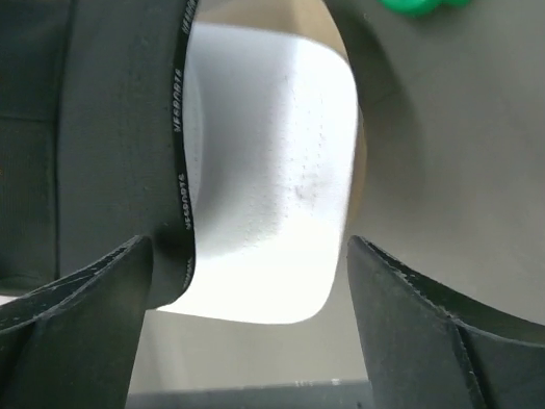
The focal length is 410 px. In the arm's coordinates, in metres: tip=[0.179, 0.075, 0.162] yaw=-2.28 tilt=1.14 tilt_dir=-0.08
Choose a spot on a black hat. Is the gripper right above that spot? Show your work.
Black hat: at (57, 163)
Spot straight below the gripper: (452, 215)
Gap right in the picture ≈ -0.083 m
Gap up in the picture ≈ 0.029 m
Picture right, in the arm's axes = (cos(yaw), sin(yaw)) = (cos(-2.28), sin(-2.28)) = (-0.651, -0.759)
Picture up, in the arm's axes = (-sin(yaw), cos(yaw)) = (0.759, -0.651)
Move = gap right · picture right + gap up · picture up = -0.083 · (-0.651, -0.759) + 0.029 · (0.759, -0.651) = (0.076, 0.044) m
New position = tip + move = (0.179, 0.075) + (0.076, 0.044) = (0.255, 0.119) m
Distance to move = √(0.076² + 0.044²) = 0.088 m
Lined up (within 0.02 m)? 0.088 ≥ 0.02, so no
